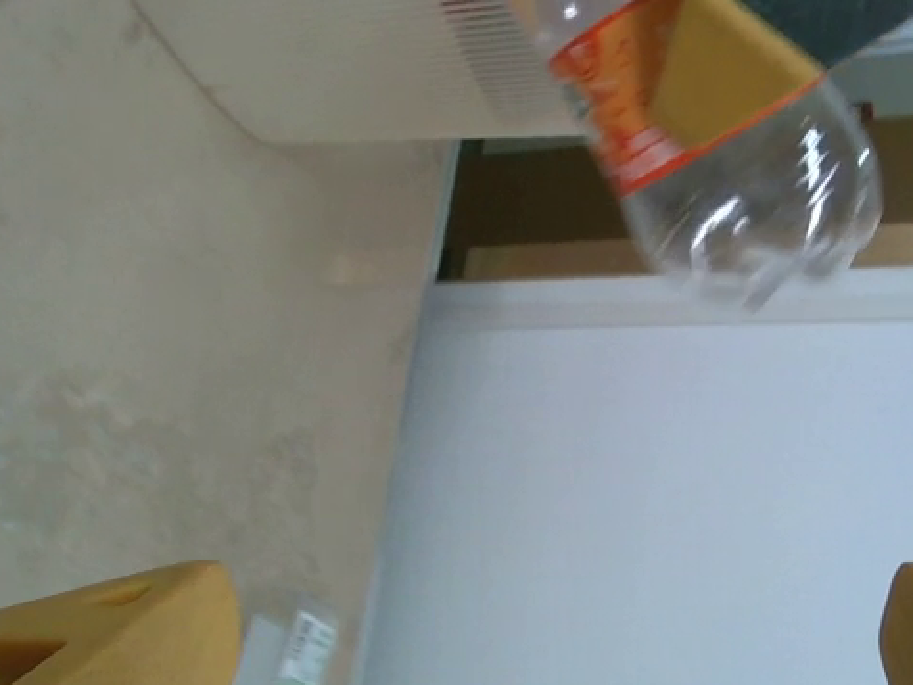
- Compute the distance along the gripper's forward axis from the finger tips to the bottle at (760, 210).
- 12.1 cm.
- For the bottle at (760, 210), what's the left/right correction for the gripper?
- Right: 5.2 cm.
